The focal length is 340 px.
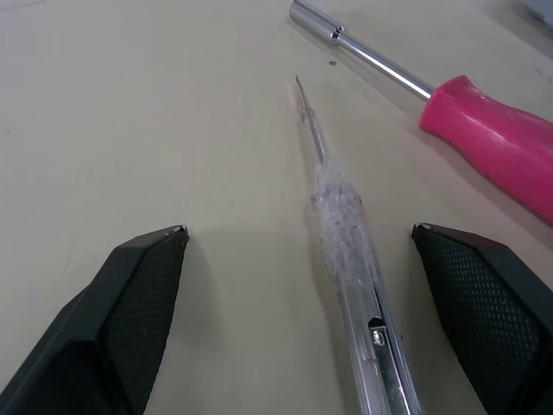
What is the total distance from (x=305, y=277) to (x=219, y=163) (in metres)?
0.049

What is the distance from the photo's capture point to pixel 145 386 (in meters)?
0.069

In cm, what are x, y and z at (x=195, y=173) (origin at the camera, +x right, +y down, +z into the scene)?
(-2.7, -1.2, 11.3)

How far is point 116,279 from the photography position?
0.064m

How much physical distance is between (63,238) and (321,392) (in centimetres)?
8.4

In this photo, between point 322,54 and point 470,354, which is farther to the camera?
point 322,54

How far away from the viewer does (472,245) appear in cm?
7.3

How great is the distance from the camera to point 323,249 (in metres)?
0.096

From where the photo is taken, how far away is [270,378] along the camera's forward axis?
8.1 cm

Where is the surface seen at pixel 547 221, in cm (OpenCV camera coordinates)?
(8.7, 0.4, 10.7)

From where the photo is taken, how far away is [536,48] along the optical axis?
165mm

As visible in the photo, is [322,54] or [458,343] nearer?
[458,343]

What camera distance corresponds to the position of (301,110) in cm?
13.0

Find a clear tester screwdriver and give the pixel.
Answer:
(346, 243)

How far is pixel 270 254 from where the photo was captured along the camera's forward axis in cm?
9.8

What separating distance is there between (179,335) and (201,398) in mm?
16

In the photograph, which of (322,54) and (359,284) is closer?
(359,284)

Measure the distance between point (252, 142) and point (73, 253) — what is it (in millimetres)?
66
